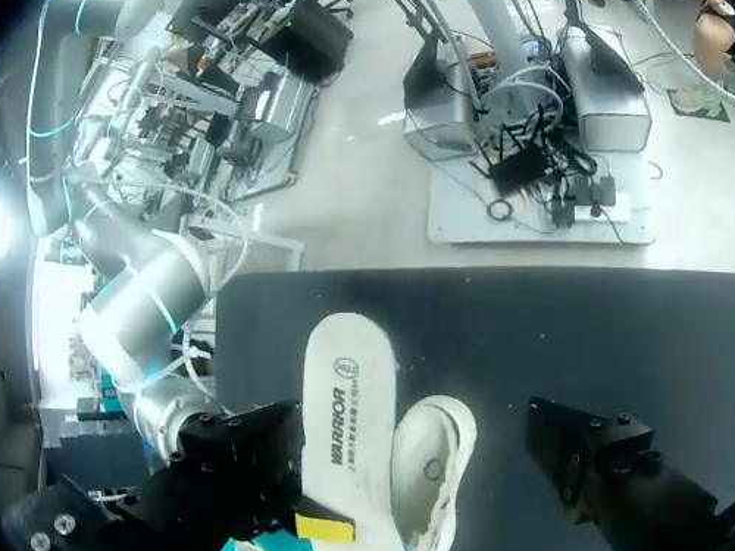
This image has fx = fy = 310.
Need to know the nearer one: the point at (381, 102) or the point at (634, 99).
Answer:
Should be the point at (634, 99).
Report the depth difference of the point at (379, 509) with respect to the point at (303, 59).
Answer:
Something like -57.8 inches.
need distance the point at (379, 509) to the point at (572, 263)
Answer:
36.6 inches
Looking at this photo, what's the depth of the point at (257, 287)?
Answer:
22.1 inches, roughly.
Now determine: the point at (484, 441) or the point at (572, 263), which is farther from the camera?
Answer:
The point at (572, 263) is the farther one.
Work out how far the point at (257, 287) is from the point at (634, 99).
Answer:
approx 41.1 inches
